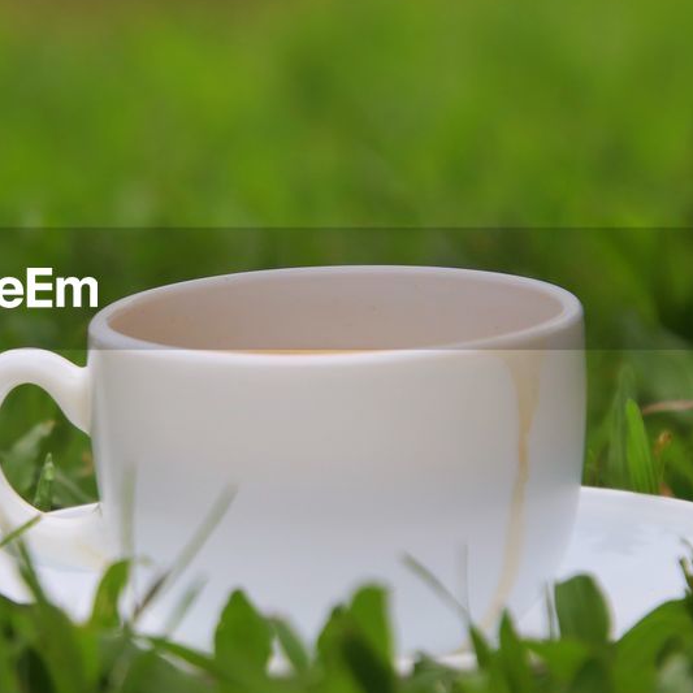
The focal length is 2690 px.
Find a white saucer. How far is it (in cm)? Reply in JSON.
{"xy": [601, 548], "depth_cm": 46.7}
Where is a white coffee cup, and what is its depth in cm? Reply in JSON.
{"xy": [315, 445], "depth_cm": 41.9}
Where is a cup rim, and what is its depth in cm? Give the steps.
Pixel: (442, 272)
Edge pixels: (90, 321), (583, 304)
Span in pixels = √((583 - 90)² + (321 - 304)²) = 493 px
Actual span ≈ 8.0 cm
Distance from the camera = focal length · actual span / span in pixels = 2690 · 8.0 / 493 = 43.7 cm
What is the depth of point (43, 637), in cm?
41.6
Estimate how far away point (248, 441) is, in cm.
42.1
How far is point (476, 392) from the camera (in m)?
0.42
